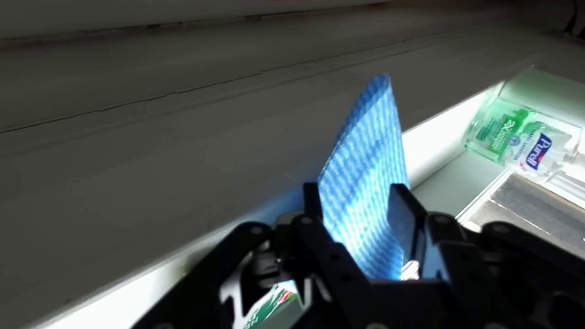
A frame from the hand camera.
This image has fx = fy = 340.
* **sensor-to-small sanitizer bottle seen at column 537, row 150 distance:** 373mm
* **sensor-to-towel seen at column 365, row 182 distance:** 232mm
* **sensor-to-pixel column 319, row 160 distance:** 242mm
